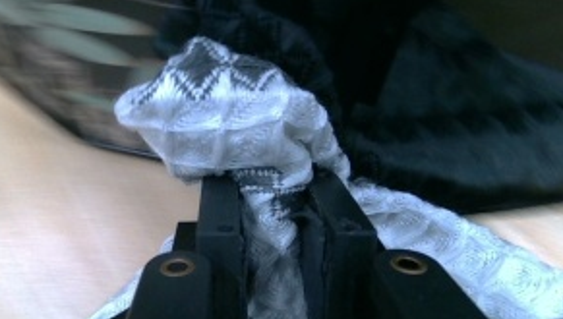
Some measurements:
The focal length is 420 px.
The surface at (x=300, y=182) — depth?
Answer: 8.8cm
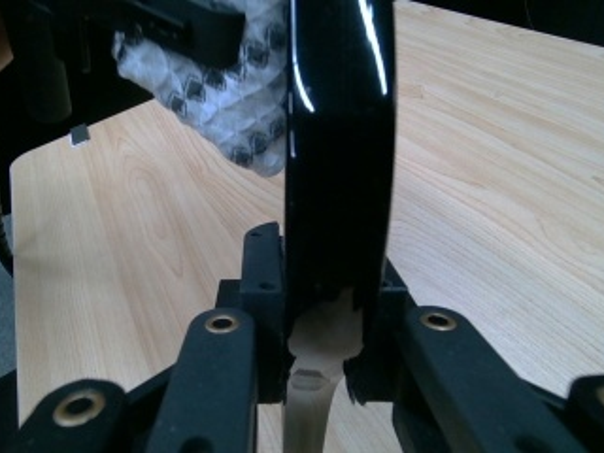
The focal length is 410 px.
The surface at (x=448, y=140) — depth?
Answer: 36.9cm
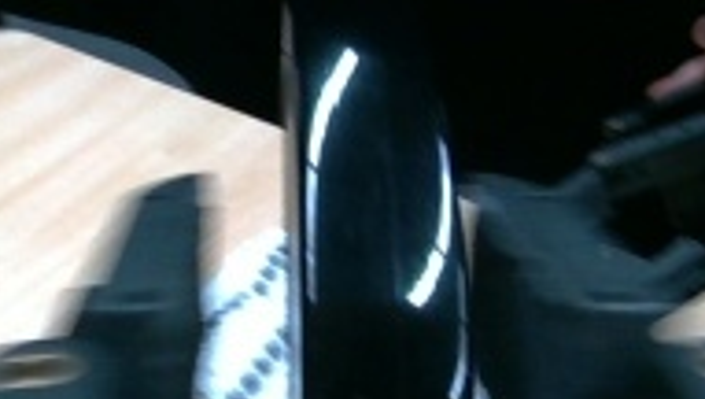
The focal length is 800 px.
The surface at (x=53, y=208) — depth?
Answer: 43.9cm
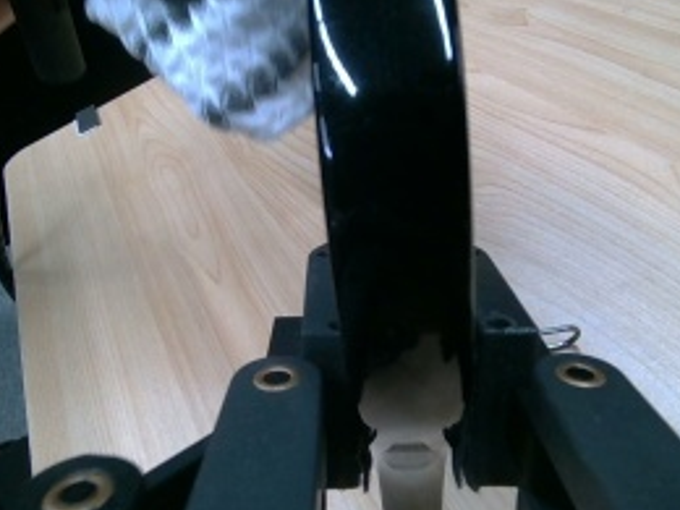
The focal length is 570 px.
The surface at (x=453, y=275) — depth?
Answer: 6.2cm
